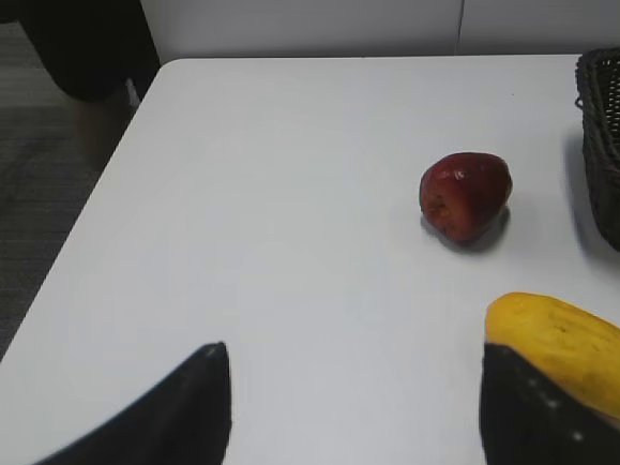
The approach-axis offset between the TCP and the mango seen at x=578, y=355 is 19.0 cm.
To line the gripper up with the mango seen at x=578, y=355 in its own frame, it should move 14.5 cm to the right and 11.3 cm down.
